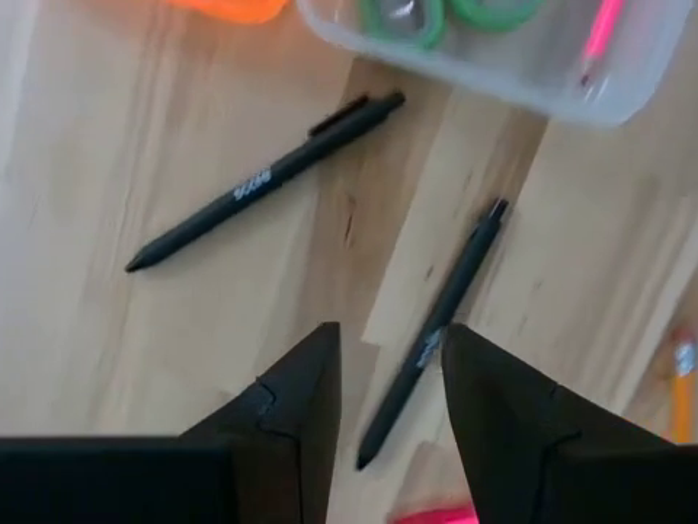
- If a robot asked for the rightmost of the black pen located at 356,118 and the pink pen located at 599,42 picked the black pen located at 356,118, did it make a mistake? Return JSON.
- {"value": "yes"}
- If we keep only the pixel columns to the left of the black pen located at 356,118's center, is the pink pen located at 599,42's center kept? Return JSON.
- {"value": "no"}
